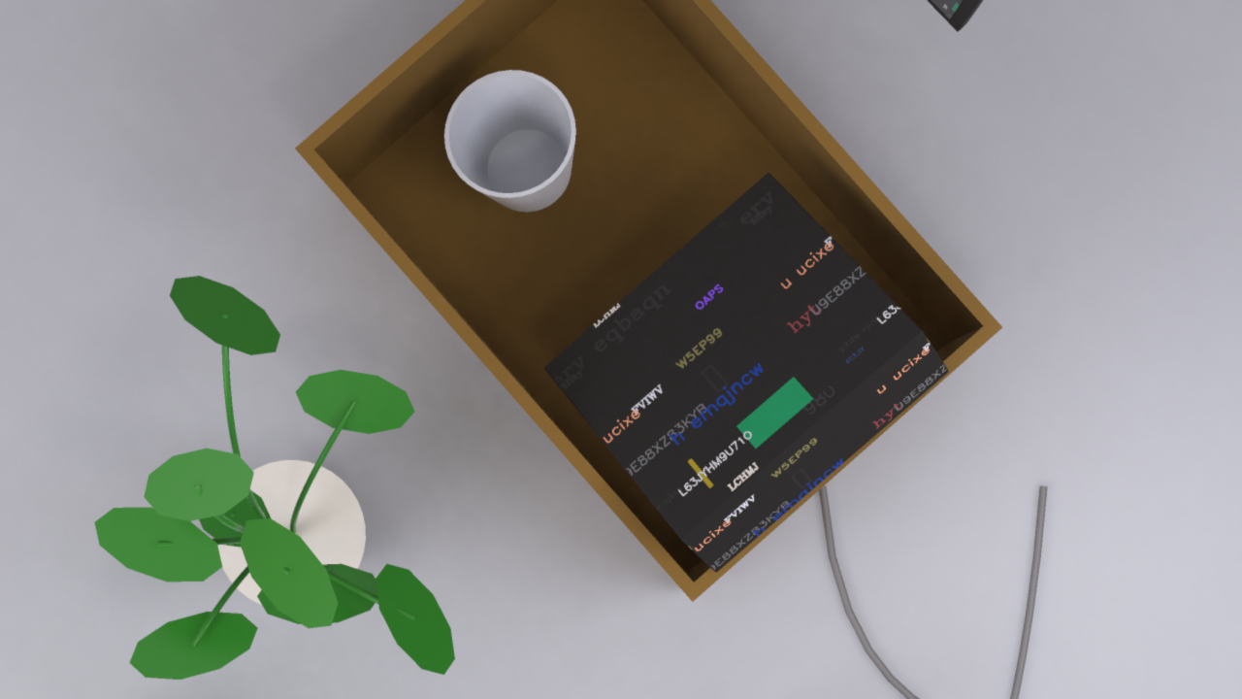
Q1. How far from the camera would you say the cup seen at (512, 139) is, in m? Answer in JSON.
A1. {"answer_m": 1.60}

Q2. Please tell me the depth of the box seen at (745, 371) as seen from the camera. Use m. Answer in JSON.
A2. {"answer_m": 1.44}

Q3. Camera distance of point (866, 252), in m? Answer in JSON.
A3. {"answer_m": 1.63}

